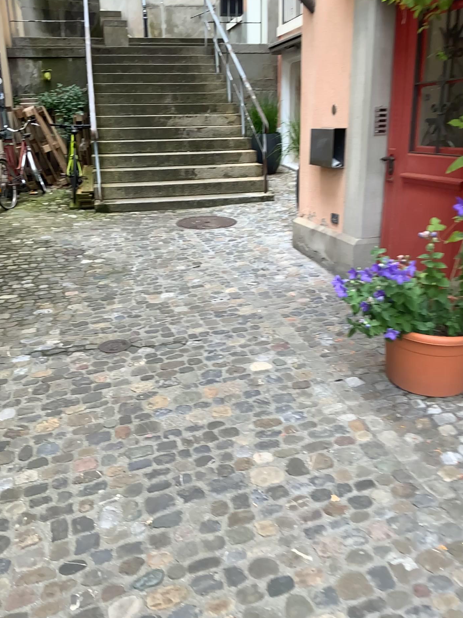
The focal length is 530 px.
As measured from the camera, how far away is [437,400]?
2.63 meters

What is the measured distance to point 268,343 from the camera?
3.21m

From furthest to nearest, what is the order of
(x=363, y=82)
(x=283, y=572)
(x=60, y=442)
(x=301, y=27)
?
(x=301, y=27) > (x=363, y=82) > (x=60, y=442) > (x=283, y=572)

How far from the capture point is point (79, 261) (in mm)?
4726

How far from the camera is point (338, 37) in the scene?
3.91 meters

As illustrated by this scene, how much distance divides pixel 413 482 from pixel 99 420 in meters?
1.43

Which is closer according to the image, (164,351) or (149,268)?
(164,351)

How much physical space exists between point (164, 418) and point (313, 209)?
2626 millimetres

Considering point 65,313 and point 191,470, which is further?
point 65,313

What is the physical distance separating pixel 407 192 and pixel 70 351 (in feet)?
8.02

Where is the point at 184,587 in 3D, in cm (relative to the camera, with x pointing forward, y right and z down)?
(172, -15, 90)

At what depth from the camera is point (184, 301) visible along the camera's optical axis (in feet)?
12.6

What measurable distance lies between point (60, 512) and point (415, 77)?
3.26 meters

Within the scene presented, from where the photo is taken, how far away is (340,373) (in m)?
2.87

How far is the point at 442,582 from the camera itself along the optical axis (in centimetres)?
171

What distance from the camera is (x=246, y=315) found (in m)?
3.57

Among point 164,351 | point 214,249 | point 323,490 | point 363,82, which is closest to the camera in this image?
point 323,490

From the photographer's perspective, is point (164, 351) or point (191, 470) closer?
point (191, 470)

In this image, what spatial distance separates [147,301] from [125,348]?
0.72m

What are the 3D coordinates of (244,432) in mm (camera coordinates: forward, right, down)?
(2432, 58, 568)

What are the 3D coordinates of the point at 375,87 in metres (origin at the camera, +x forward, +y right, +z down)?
(3.64, 1.00, -1.53)

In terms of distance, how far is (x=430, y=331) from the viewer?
252cm

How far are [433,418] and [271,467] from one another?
84 cm
